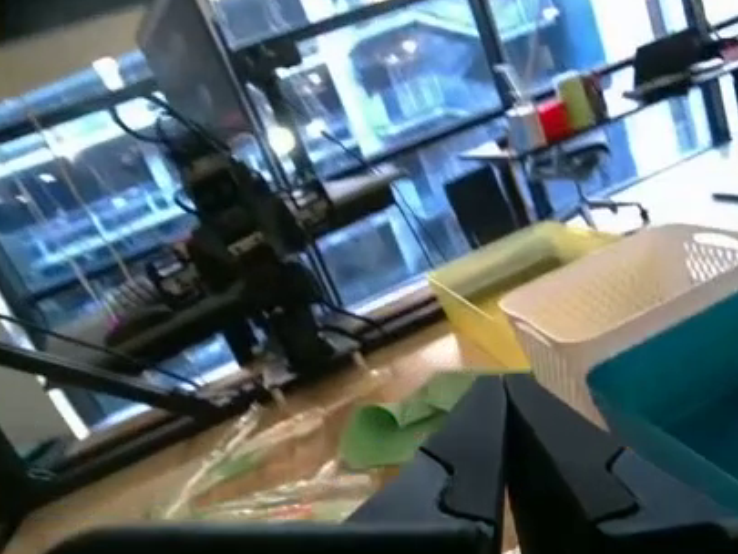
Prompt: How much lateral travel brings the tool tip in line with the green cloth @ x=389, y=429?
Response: 71 mm to the left.

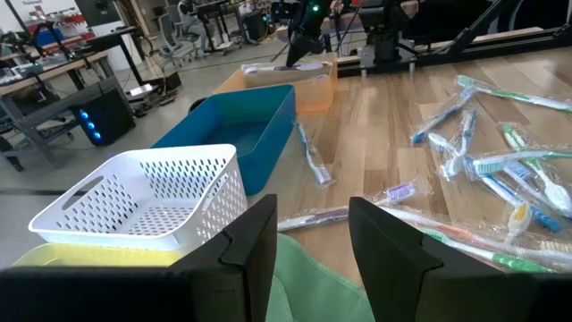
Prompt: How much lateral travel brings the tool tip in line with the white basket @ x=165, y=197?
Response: 189 mm to the left.

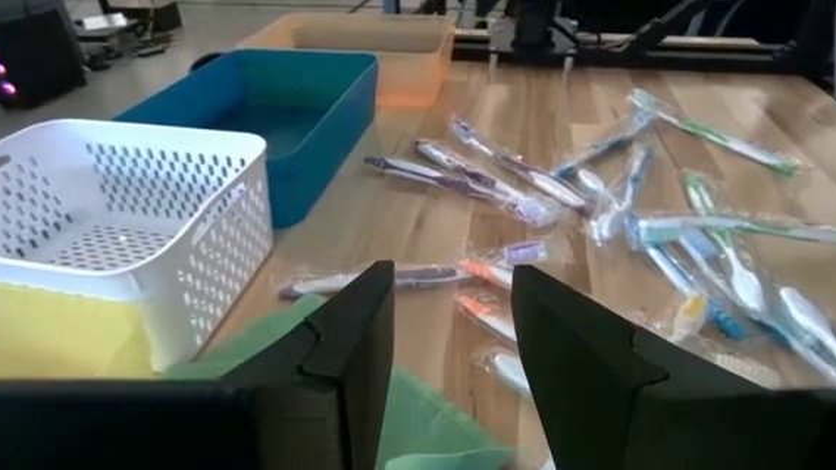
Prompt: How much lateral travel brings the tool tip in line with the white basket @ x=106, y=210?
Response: 265 mm to the left.

